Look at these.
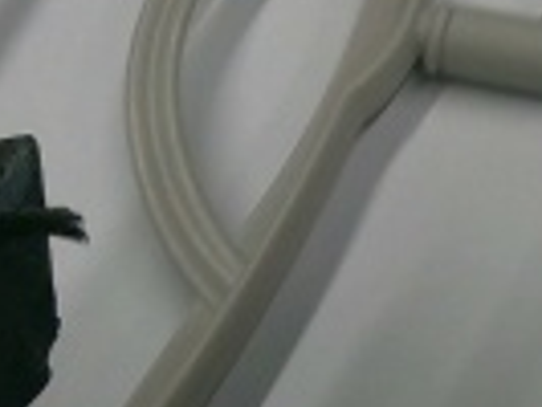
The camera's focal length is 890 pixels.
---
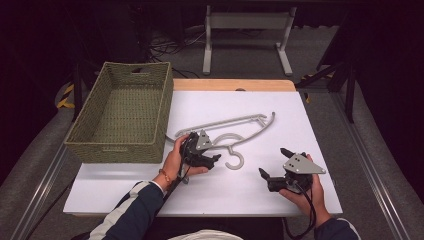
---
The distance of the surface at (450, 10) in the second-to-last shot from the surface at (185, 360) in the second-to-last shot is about 8.4 cm.
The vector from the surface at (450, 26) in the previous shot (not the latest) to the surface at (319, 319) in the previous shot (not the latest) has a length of 6.3 cm.
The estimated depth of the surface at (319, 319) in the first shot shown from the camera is 14.6 cm.
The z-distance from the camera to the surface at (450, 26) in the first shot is 16.8 cm.
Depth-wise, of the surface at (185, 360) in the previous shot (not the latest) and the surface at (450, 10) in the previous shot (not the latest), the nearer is the surface at (185, 360) in the previous shot (not the latest).
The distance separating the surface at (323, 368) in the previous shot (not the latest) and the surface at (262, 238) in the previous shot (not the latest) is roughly 2.7 cm.
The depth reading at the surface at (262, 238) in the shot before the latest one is 15.6 cm.
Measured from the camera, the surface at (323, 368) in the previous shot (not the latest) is 14.1 cm away.
